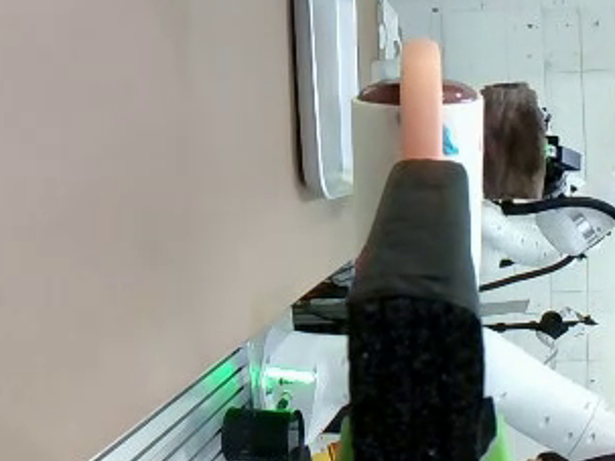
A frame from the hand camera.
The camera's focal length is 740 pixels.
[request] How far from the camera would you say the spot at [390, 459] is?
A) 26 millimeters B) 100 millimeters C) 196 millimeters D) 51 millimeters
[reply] B)
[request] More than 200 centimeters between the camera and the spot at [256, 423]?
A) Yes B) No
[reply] B)
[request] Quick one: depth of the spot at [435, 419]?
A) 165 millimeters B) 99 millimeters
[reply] B)
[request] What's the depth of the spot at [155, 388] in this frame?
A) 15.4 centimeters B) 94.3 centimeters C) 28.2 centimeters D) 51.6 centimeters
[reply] D)
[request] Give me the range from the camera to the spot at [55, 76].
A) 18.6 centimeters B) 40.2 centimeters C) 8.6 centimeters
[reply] B)
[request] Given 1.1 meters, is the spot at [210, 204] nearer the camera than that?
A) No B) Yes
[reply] B)
